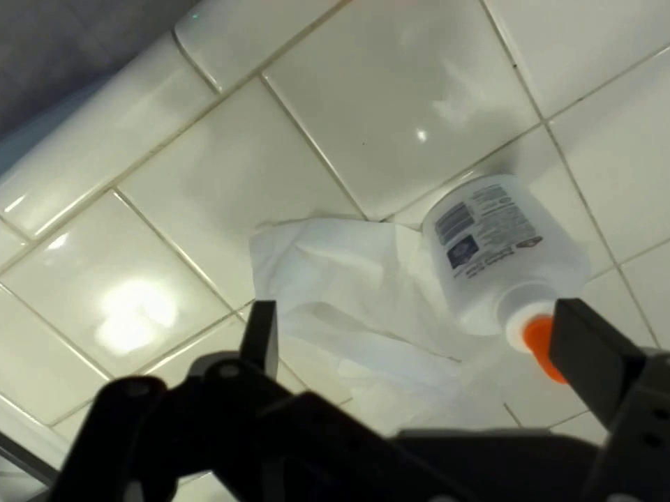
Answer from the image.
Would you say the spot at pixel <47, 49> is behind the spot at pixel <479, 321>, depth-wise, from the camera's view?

yes

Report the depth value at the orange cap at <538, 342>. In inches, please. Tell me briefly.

8.5 inches.

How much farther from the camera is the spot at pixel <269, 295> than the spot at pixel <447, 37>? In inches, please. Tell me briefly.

Close to 3.0 inches.

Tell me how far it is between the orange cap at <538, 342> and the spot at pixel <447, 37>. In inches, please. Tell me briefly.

Looks like 6.3 inches.

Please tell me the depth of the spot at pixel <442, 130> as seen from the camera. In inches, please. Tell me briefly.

Roughly 11.5 inches.

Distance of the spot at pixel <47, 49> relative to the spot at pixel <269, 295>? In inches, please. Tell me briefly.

47.5 inches or so.

